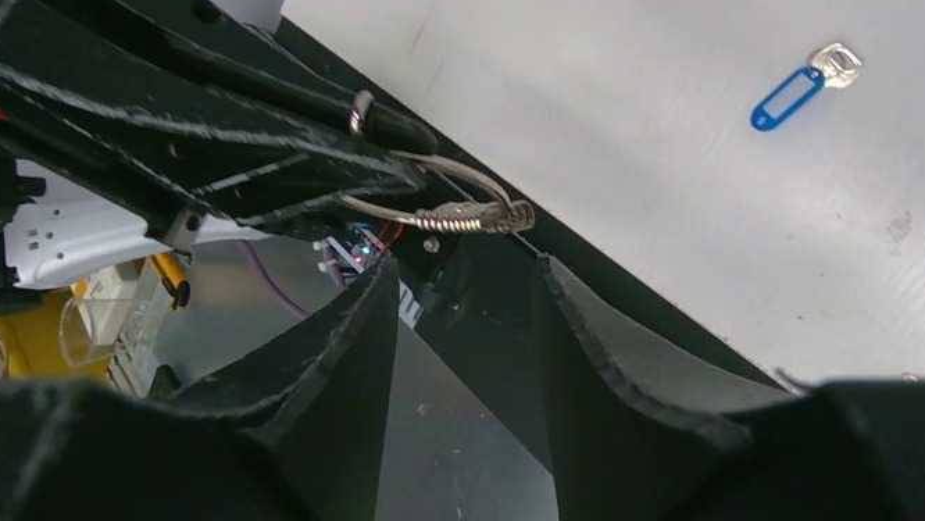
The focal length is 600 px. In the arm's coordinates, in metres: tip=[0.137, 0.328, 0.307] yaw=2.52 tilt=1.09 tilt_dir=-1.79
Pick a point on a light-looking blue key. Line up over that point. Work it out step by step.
Light-looking blue key: at (796, 92)
Going straight down, the gripper lands at: (739, 246)
Offset right in the picture ~ 0.037 m
Offset up in the picture ~ 0.094 m
Picture right, in the arm's axes = (cos(yaw), sin(yaw)) = (cos(2.52), sin(2.52)) = (-0.813, 0.582)
Picture up, in the arm's axes = (-sin(yaw), cos(yaw)) = (-0.582, -0.813)
Move = offset right * picture right + offset up * picture up = 0.037 * (-0.813, 0.582) + 0.094 * (-0.582, -0.813) = (-0.085, -0.055) m
Target = tip + move = (0.137, 0.328) + (-0.085, -0.055) = (0.052, 0.273) m
Length of the move = sqrt((-0.085)**2 + (-0.055)**2) = 0.101 m
Lined up before moving (within 0.02 m)? 0.101 >= 0.02, so no
